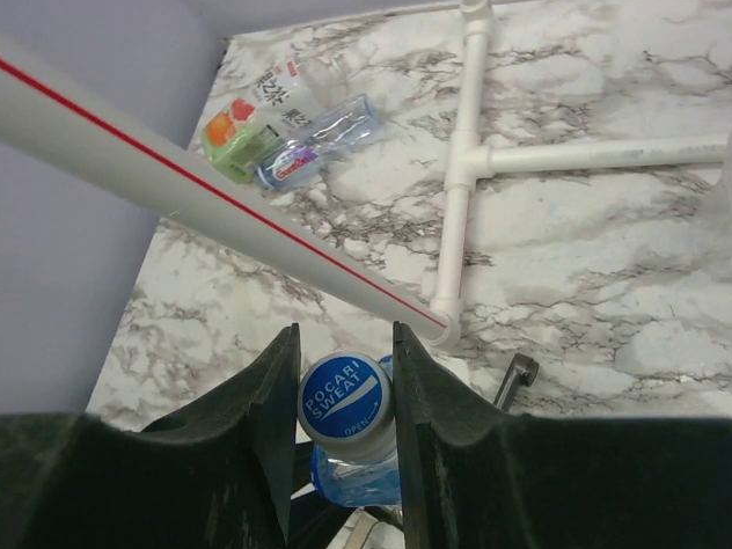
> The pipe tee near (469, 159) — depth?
18.7 inches
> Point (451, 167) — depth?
19.0 inches
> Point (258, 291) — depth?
23.6 inches
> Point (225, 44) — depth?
32.9 inches
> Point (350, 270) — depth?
10.1 inches
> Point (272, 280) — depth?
23.4 inches
